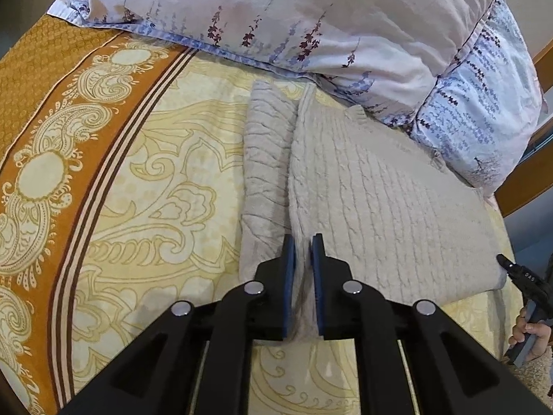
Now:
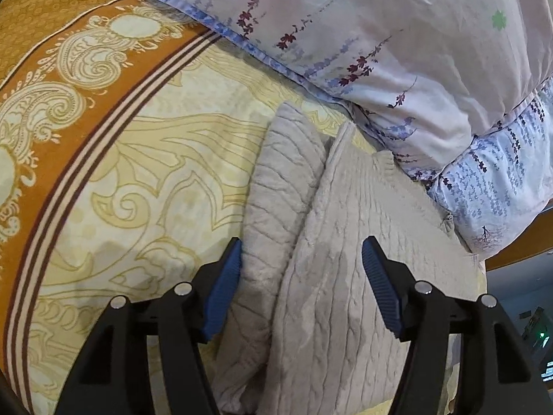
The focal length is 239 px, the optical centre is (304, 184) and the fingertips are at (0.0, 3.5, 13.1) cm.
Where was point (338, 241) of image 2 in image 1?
[320, 163]
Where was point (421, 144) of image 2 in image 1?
[384, 92]
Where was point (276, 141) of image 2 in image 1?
[256, 105]
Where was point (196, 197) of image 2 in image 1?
[205, 154]
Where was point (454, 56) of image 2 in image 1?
[384, 11]
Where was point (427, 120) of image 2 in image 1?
[382, 70]
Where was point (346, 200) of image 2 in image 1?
[319, 136]
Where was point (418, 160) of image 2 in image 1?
[388, 107]
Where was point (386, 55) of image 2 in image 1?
[327, 27]
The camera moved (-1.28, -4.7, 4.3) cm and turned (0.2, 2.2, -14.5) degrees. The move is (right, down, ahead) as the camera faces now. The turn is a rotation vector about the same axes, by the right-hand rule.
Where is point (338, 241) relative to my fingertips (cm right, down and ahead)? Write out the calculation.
Same point in image 1: (320, 163)
Lens distortion: small
Corrected for the turn = (320, 163) rotated by (-0.2, -2.2, 14.5) degrees = (316, 167)
Shift in y = 167 - 241 = -74 px
Pixels from centre = 167 - 184 = -17 px
Depth = (focal length * move down - pixels from centre * move ahead) / shift = (239 * (-4.7) - (-17) * 4.3) / (-74) = (-1123.3 - (-73.1)) / (-74) = -1050.2 / (-74) = 14.2 cm
Right of the camera = (x - centre x) * depth / focal length = (338 - 304) * 14.2 / 239 = 2.0 cm
Down from the camera = (y - centre y) * depth / focal length = (241 - 184) * 14.2 / 239 = 3.4 cm
From the fingertips = (right, down, depth) - fingertips = (2.0, 3.4, 14.2) - (0.0, 3.5, 13.1) = (2.0, -0.1, 1.1) cm
Would the fingertips close on that exact spot? maybe
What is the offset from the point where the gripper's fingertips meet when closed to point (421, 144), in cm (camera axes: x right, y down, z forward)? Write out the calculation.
Same point in image 1: (384, 92)
Lens distortion: too large to triangulate
Depth ~ 25.0 cm
Right of the camera ~ 13.5 cm
Down from the camera ~ -4.6 cm
From the fingertips = (right, down, depth) - fingertips = (13.5, -4.6, 25.0) - (0.0, 3.5, 13.1) = (13.5, -8.1, 11.9) cm
Would the fingertips close on that exact spot? no
